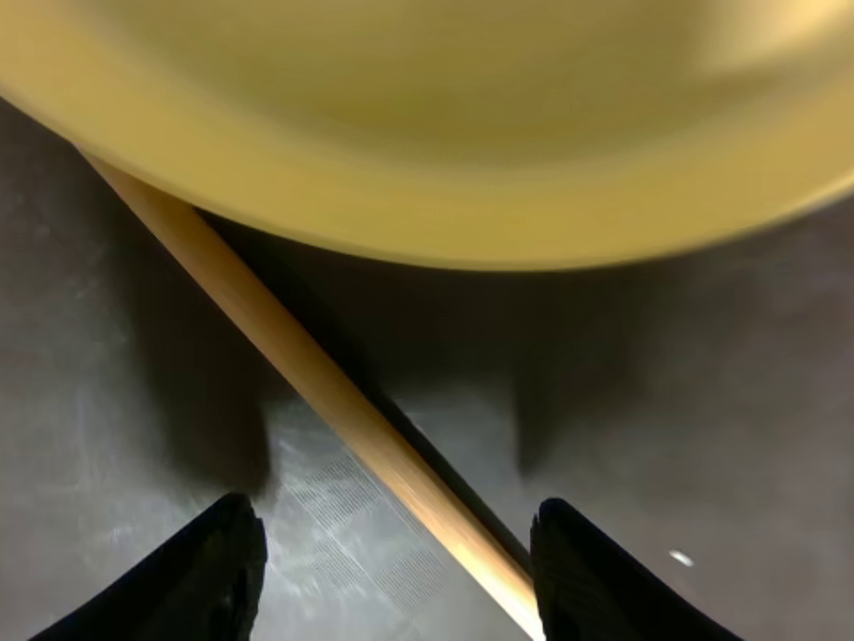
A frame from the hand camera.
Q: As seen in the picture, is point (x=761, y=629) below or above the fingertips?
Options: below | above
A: below
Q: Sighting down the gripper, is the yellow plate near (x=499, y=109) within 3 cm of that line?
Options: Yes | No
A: No
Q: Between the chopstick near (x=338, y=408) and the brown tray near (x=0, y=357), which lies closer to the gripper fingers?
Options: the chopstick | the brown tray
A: the chopstick
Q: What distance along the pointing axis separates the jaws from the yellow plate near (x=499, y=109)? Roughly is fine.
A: 2 cm
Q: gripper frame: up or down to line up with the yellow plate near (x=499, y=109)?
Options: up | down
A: up
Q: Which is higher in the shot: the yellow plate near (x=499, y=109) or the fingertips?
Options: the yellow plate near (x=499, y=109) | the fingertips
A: the yellow plate near (x=499, y=109)
